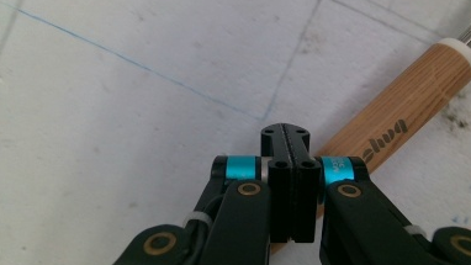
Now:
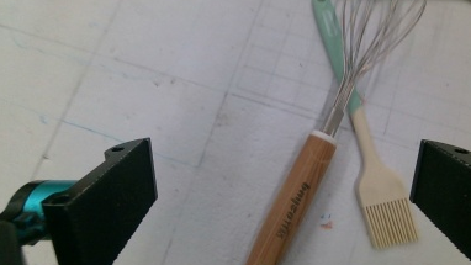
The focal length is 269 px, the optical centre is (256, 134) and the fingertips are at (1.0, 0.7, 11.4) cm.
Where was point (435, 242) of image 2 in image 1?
out of view
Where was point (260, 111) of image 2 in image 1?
[377, 36]
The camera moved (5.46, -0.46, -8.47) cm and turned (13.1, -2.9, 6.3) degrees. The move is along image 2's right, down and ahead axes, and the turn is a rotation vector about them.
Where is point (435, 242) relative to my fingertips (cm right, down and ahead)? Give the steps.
In image 1: out of view, so can't triangulate
Estimated depth ~ 18.1 cm
Right of the camera ~ 12.2 cm
Down from the camera ~ 7.4 cm
From the fingertips = (right, down, depth) - fingertips = (12.2, 7.4, 18.1) - (1.0, 0.7, 11.4) = (11.2, 6.7, 6.7) cm
Between the fingers? no
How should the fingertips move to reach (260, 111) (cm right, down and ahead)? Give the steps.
In image 1: (377, 36)
Lens distortion: small
With the camera's turn undone = (377, 36) rotated by (-13.1, 2.9, -6.3) degrees = (378, 87)
Disparity in x = 378 - 260 = 118 px
Pixels from centre = 378 - 256 = 122 px
Depth = (focal length * move right - pixels from centre * move ahead) / disparity = (269 * 5.46 - 122 * (-8.47)) / 118 = (1468.74 - (-1033.34)) / 118 = 2502.08 / 118 = 21.2 cm
Right of the camera = (x - centre x) * depth / focal length = (260 - 256) * 21.2 / 269 = 0.3 cm
Down from the camera = (y - centre y) * depth / focal length = (111 - 134) * 21.2 / 269 = -1.8 cm
From the fingertips = (right, down, depth) - fingertips = (0.3, -1.8, 21.2) - (1.0, 0.7, 11.4) = (-0.7, -2.5, 9.8) cm
Between the fingers? no
